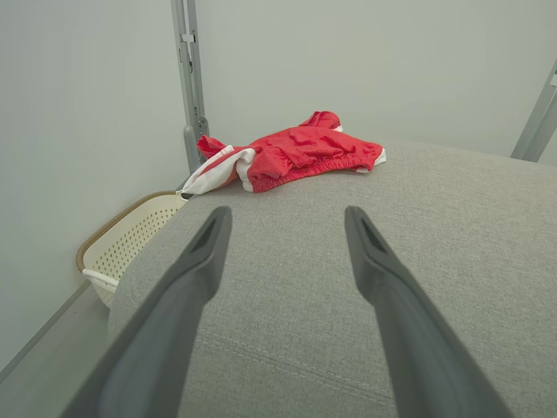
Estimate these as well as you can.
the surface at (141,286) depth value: 10.9 inches
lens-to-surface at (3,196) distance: 15.6 inches
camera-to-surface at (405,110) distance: 31.0 inches
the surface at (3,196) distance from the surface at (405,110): 35.2 inches
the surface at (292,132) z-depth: 18.8 inches
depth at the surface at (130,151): 25.5 inches
